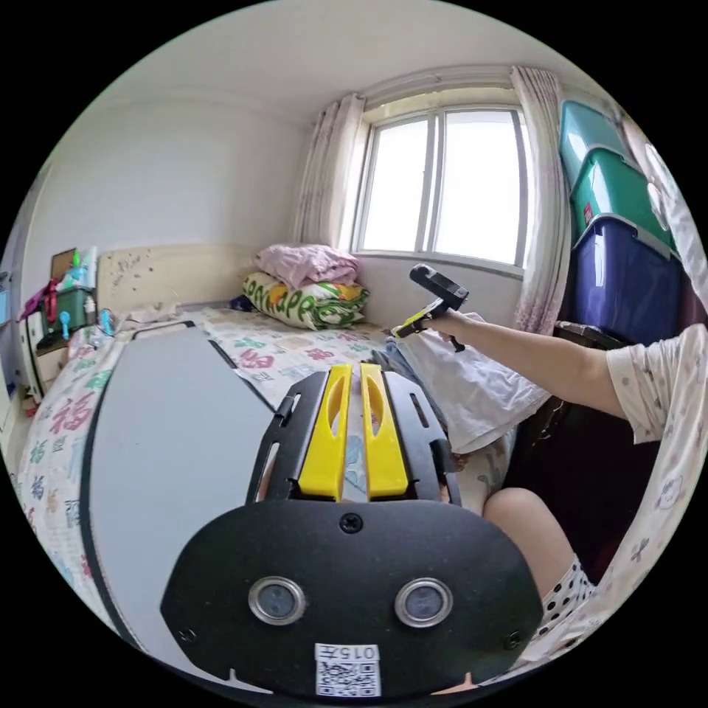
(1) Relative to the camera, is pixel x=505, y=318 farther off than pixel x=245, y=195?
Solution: No
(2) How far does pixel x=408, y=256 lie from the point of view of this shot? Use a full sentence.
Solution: Pixel x=408, y=256 lies at roughly 2.05m from the camera.
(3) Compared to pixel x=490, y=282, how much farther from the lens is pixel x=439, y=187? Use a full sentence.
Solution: The additional distance from the camera to pixel x=439, y=187, beyond pixel x=490, y=282, is 0.31m.
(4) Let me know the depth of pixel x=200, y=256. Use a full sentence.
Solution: Pixel x=200, y=256 has a depth from the camera of 2.26m.
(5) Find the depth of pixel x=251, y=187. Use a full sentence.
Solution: The camera depth at pixel x=251, y=187 is 2.33m.
